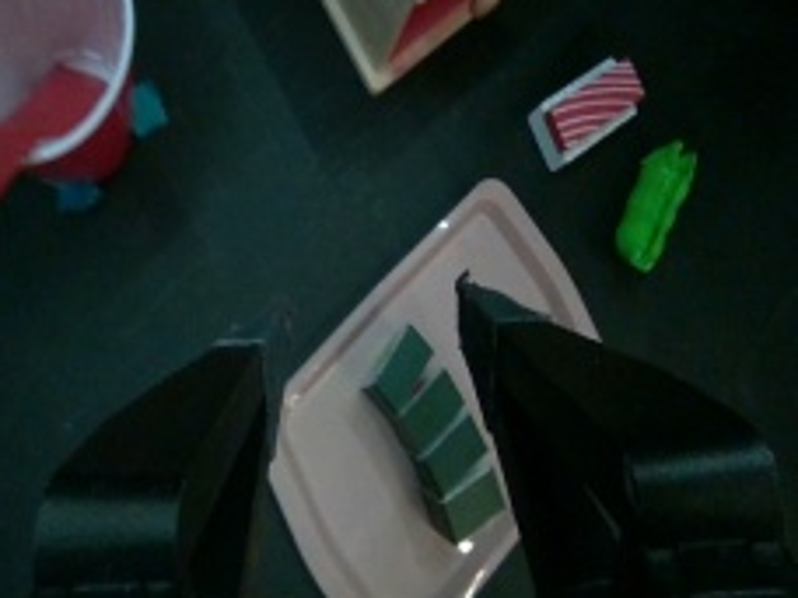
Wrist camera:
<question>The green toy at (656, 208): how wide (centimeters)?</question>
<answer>3.5 centimeters.</answer>
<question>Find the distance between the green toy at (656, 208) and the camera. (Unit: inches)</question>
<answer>15.9 inches.</answer>
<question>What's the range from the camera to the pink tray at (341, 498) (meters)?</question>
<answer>0.343 meters.</answer>
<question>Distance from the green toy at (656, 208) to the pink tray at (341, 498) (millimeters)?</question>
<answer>277 millimeters.</answer>
